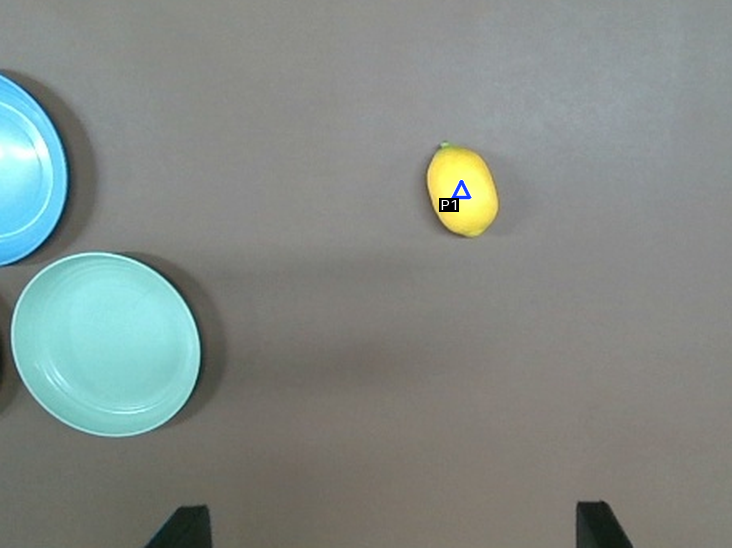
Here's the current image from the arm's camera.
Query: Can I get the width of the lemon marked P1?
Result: about 6.2 centimetres
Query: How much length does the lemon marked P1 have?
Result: about 8.8 centimetres
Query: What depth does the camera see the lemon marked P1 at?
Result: about 55.7 centimetres
